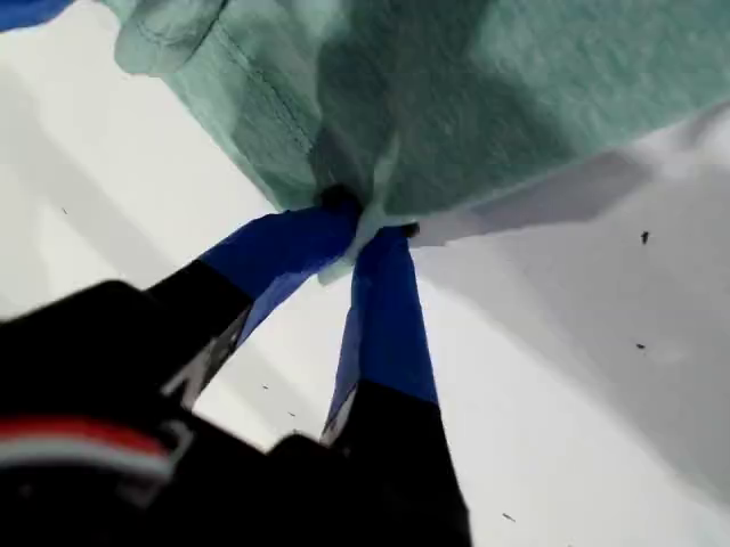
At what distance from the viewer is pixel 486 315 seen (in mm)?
159

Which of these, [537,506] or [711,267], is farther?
[537,506]

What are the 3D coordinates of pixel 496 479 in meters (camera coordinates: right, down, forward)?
(0.048, 0.073, 0.200)

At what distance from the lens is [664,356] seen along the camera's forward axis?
139mm

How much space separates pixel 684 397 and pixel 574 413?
1.20 inches

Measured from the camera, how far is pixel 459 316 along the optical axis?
0.165 m

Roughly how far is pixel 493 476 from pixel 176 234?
150 millimetres

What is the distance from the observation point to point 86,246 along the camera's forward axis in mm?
259

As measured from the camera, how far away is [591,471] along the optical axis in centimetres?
17.4

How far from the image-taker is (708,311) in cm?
12.8

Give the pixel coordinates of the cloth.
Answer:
(513,92)

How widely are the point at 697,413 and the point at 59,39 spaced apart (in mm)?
225

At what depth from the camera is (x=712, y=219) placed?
0.116m

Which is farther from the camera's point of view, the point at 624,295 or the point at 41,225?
the point at 41,225

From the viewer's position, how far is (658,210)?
0.392 ft

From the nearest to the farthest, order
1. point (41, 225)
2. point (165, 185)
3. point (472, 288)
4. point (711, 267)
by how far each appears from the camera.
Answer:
point (711, 267) < point (472, 288) < point (165, 185) < point (41, 225)

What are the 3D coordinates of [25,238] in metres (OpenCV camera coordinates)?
(-0.168, -0.018, 0.283)

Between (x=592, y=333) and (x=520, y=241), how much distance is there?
0.031 metres
